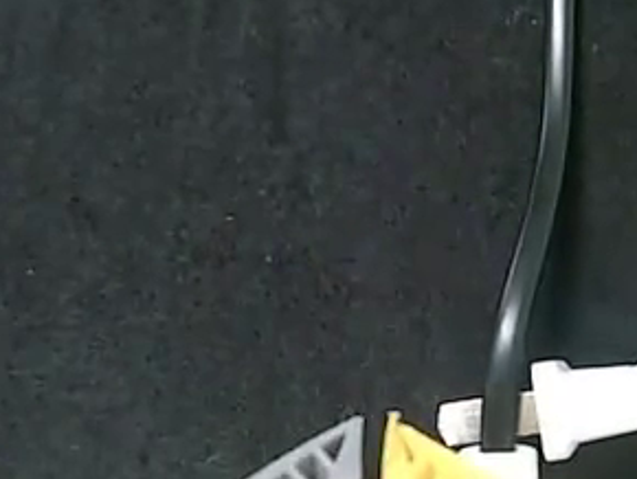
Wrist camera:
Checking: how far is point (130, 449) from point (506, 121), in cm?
That's roughly 8.1cm.
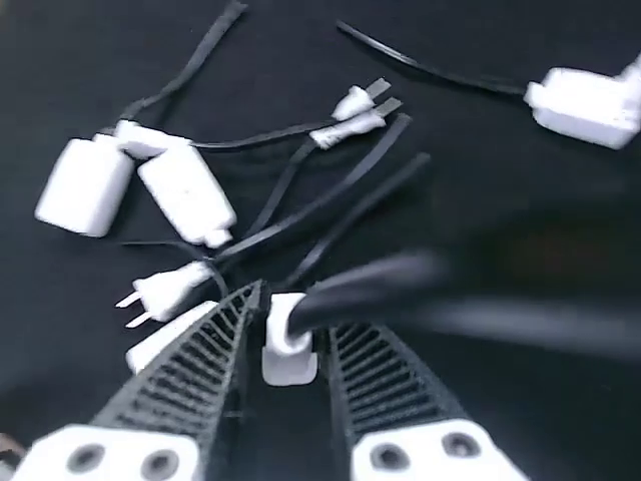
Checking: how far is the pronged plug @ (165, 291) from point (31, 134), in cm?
That's roughly 14.4cm.
